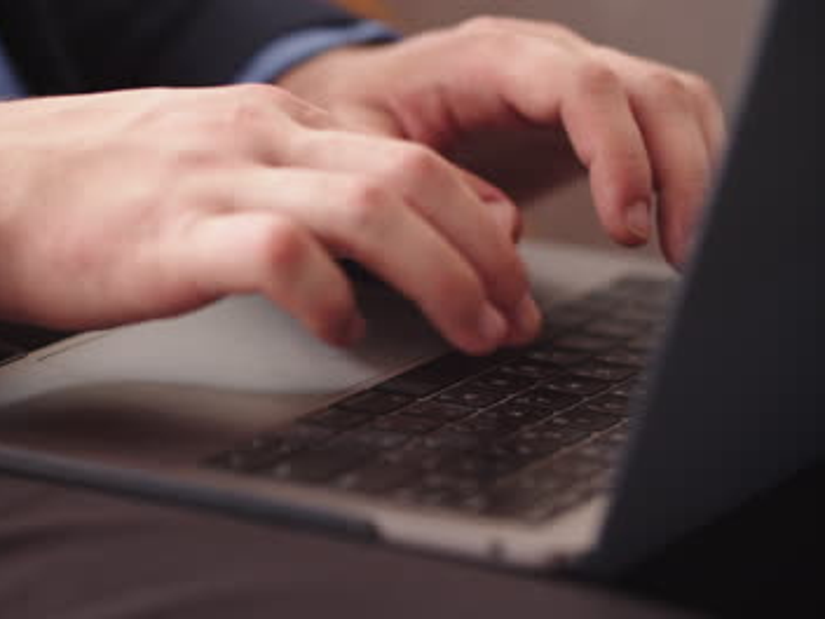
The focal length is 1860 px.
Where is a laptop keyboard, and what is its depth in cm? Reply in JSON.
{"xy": [483, 418], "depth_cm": 52.6}
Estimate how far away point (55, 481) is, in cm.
49.9
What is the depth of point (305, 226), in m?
0.501
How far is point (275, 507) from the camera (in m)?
0.464
